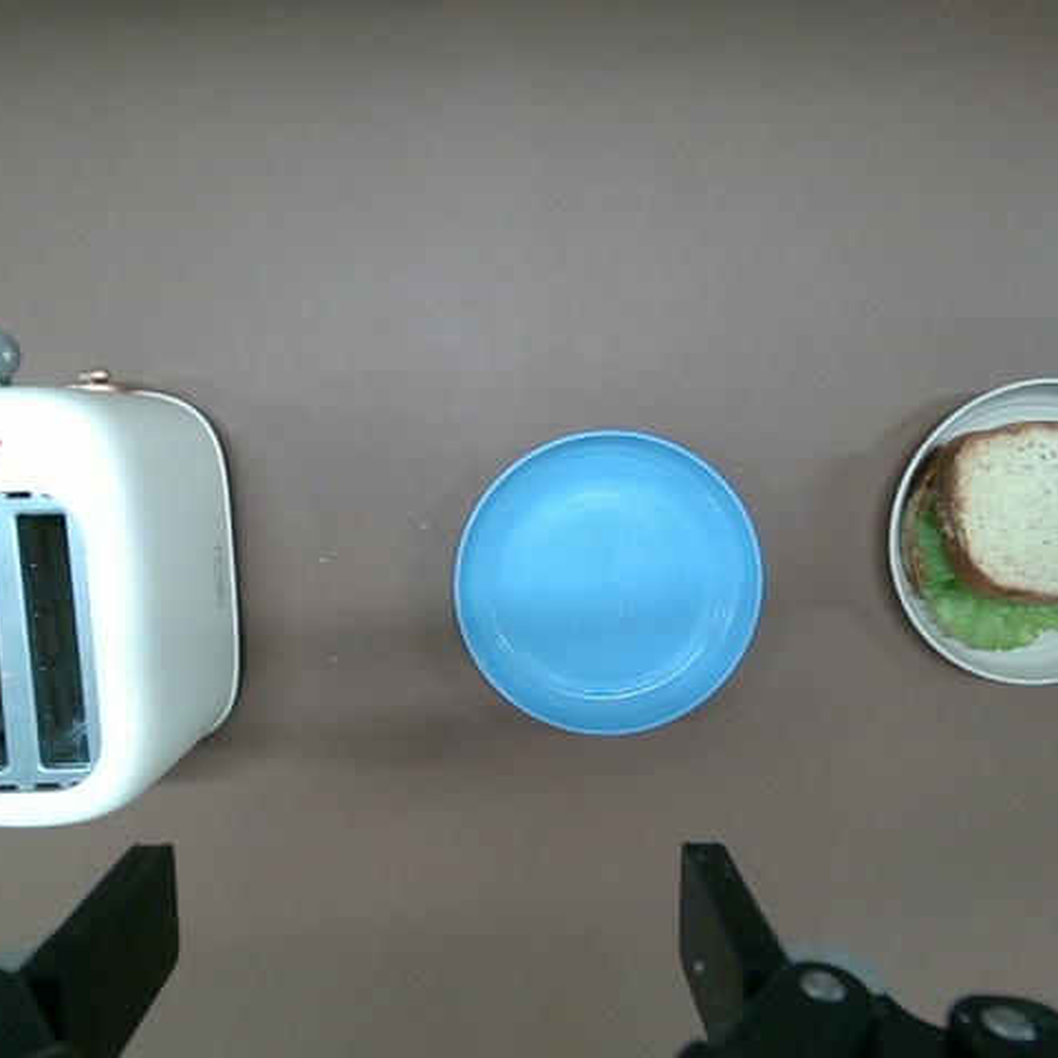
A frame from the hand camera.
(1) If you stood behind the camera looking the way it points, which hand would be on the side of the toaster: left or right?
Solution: Left
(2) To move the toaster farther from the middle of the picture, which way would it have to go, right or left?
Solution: Left
